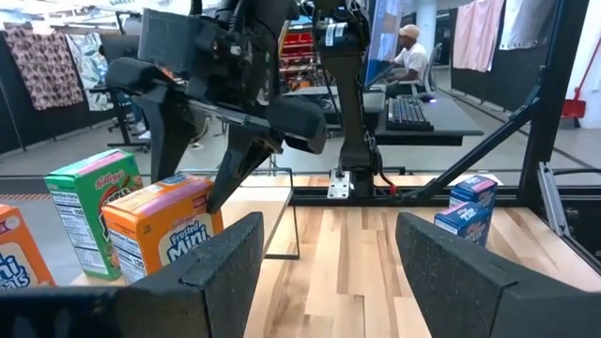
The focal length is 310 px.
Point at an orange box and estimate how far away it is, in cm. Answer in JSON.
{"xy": [160, 221], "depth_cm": 22.1}
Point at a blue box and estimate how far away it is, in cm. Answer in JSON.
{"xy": [462, 220], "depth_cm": 42.4}
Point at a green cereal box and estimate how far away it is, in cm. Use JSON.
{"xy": [86, 184], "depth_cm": 29.0}
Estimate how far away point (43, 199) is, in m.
2.921
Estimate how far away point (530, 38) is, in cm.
367.6
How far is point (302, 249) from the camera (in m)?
0.592
